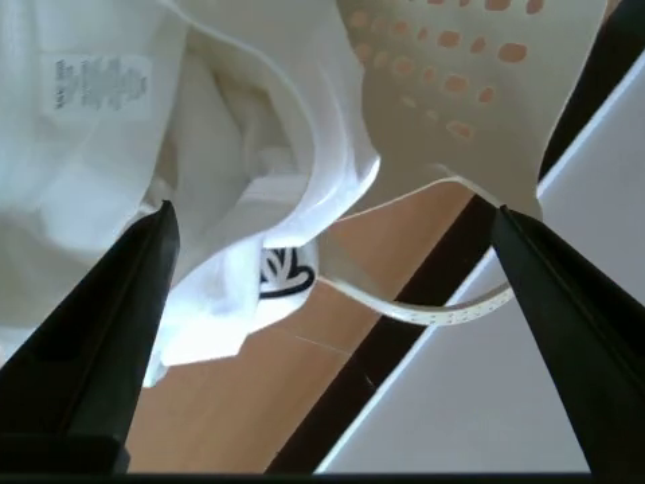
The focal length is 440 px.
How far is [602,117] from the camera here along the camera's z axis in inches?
28.61

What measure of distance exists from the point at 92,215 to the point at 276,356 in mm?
618

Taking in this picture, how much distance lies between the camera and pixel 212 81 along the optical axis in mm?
192

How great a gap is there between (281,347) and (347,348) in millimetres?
146

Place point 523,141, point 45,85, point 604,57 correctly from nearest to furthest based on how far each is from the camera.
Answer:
point 45,85, point 523,141, point 604,57

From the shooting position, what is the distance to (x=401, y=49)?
402 millimetres

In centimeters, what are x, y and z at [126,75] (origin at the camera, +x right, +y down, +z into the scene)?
(-8.2, -7.0, 17.9)

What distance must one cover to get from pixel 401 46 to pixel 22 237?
0.34 m

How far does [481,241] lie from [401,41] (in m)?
0.47

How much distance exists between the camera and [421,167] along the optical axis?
0.33m

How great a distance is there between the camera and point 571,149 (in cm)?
74.4

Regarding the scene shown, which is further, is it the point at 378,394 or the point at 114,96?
the point at 378,394

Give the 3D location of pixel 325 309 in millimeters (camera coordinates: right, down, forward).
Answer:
(6, 120, 776)

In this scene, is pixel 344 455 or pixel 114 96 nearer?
pixel 114 96

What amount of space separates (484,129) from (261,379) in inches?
23.91

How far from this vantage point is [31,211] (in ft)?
0.62

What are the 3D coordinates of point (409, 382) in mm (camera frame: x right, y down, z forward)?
(155, 252, 789)

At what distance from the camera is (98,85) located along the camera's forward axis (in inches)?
6.97

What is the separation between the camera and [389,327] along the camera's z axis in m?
0.84

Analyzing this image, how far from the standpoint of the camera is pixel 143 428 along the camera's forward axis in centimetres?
70.2

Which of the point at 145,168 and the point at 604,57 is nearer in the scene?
the point at 145,168

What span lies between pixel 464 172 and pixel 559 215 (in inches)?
19.07

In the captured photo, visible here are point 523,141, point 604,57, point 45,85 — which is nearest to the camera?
point 45,85
